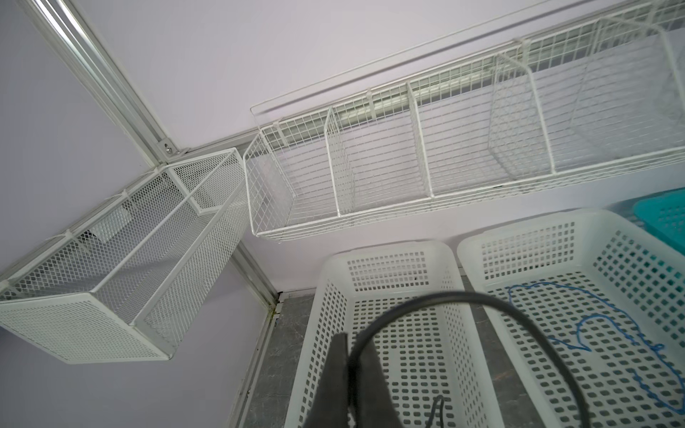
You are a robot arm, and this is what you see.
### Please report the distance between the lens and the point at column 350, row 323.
51.1 centimetres

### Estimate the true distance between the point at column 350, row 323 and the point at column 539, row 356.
32.2 centimetres

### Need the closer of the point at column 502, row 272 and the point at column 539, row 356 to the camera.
the point at column 539, row 356

